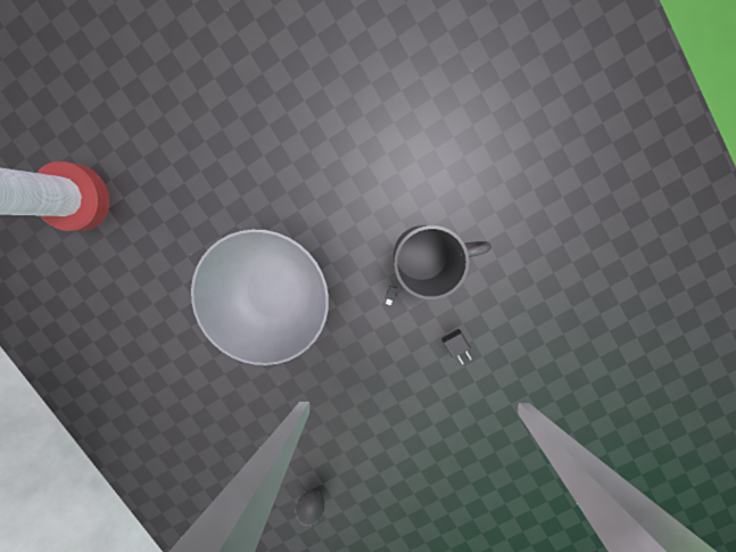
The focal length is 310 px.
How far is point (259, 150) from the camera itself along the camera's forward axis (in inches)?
16.21

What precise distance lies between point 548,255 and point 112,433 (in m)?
0.70

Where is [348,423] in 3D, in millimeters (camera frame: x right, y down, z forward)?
(-28, 220, 467)

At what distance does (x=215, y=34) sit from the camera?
0.39 meters

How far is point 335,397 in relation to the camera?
46.2 centimetres

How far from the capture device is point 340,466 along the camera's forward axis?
48.0 centimetres

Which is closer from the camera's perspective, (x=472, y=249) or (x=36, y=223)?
(x=472, y=249)

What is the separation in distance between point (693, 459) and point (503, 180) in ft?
1.63

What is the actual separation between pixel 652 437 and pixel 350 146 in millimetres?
597

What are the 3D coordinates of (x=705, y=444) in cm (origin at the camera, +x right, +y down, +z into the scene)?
(49.2, 24.4, 43.0)

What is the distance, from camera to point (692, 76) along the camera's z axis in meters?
0.36

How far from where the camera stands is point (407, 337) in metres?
0.44

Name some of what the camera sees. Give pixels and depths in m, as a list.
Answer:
- bowl (259, 297): 0.441 m
- plug (391, 295): 0.422 m
- charger (456, 344): 0.414 m
- ball (309, 508): 0.452 m
- mug (433, 261): 0.414 m

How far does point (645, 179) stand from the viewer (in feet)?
1.24

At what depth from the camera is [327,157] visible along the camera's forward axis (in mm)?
406

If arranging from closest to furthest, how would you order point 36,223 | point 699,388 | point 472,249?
point 472,249, point 699,388, point 36,223

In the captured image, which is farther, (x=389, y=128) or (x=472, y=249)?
(x=389, y=128)

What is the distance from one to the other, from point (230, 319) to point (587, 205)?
1.648 feet
